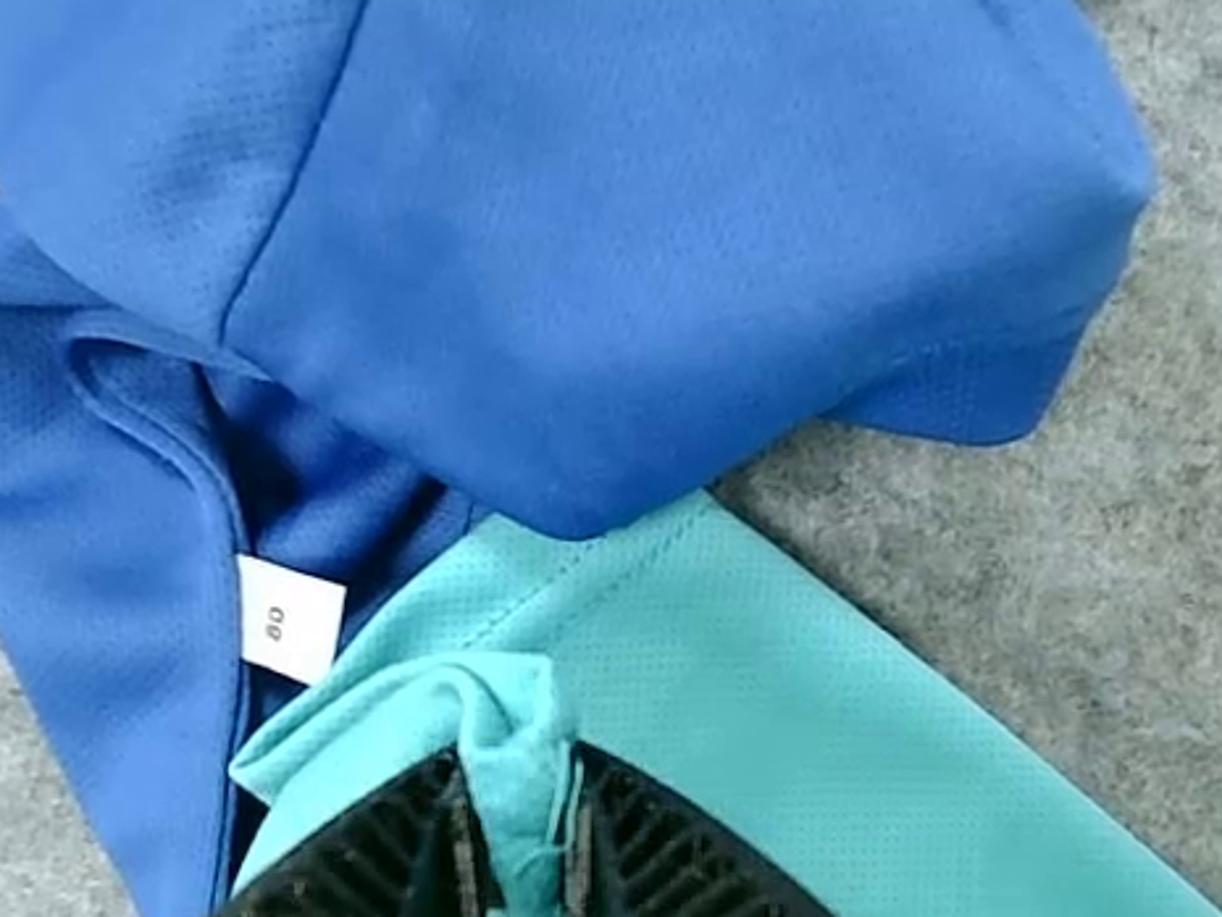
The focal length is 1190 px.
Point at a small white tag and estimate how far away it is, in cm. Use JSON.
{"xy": [287, 608], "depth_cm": 15.3}
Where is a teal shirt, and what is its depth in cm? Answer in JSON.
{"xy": [674, 642], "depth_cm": 16.1}
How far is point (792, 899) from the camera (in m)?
0.101
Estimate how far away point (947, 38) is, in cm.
11.6
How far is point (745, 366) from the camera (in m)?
0.130
